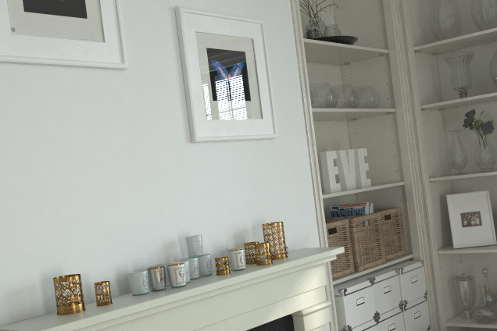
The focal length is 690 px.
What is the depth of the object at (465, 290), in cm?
393.7
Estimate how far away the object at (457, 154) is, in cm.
393.0
